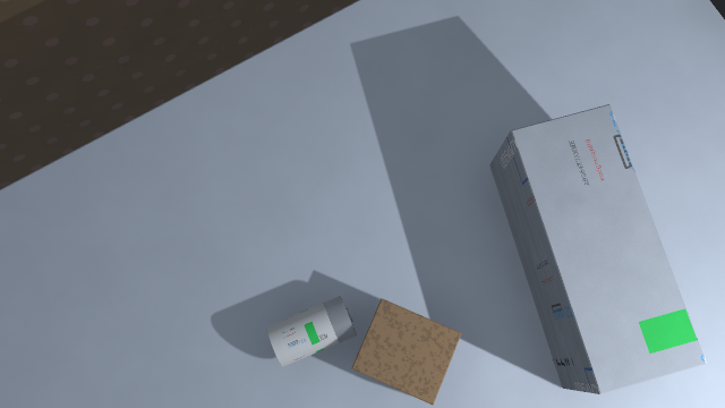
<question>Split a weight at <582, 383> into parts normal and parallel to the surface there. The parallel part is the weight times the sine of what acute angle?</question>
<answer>90°</answer>
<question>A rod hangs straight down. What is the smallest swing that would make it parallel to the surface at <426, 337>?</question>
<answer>90°</answer>
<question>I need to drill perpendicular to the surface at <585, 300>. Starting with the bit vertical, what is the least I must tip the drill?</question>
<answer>0°</answer>
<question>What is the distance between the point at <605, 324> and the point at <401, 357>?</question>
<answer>143 millimetres</answer>
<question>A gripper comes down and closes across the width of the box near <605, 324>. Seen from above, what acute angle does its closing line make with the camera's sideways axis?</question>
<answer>12°</answer>
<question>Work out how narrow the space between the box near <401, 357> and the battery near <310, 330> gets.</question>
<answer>7 millimetres</answer>
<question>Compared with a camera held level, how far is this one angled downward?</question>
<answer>77°</answer>
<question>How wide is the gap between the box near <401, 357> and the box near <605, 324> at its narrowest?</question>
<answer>67 millimetres</answer>
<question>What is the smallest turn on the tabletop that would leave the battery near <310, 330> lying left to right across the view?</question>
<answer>23°</answer>
